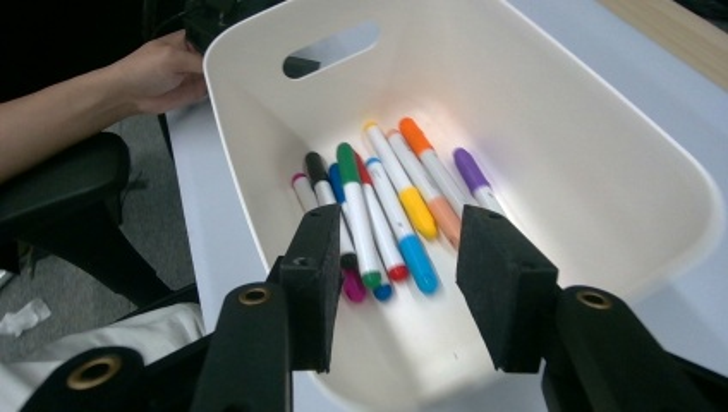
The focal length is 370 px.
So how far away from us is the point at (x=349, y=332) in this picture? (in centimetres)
roughly 25.7cm
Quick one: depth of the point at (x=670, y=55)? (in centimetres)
roughly 35.2cm
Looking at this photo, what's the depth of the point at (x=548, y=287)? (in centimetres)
roughly 7.1cm
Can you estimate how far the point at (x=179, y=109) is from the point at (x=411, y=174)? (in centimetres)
roughly 29.0cm
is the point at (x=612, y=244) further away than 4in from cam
yep
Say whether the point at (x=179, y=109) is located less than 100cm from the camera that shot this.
yep
